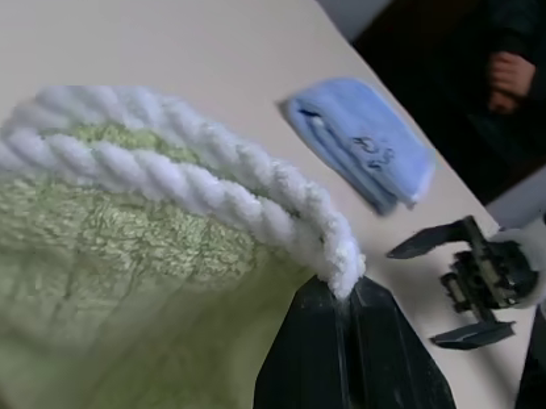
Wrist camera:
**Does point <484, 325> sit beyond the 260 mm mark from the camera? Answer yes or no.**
yes

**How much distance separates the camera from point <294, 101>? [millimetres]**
about 547 mm

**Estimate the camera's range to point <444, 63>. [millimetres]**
about 1175 mm

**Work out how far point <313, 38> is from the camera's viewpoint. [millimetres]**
about 745 mm

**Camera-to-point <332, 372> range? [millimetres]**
about 81 mm

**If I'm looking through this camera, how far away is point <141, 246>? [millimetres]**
about 121 mm

